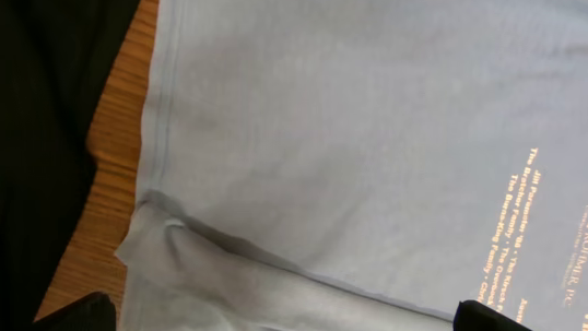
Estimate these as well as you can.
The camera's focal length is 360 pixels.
### If the photo were rotated a quarter turn counterclockwise, would the T-shirt @ (x=386, y=179) end up nearer the top or bottom?
Top

### To fix the centring error on the black garment @ (x=28, y=43), should the camera be rotated left or right?
Left

